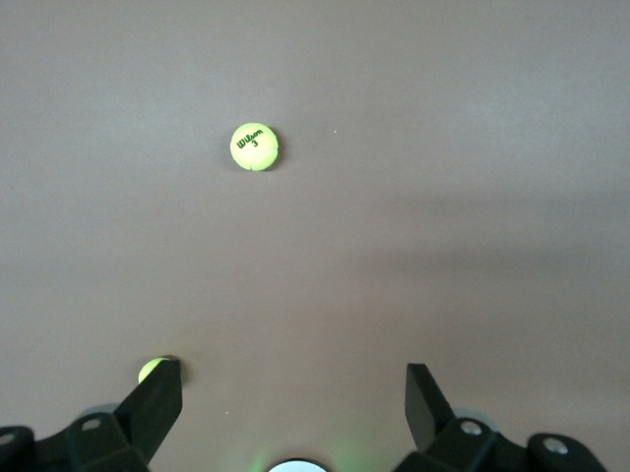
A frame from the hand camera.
true width of the ball = 3 in
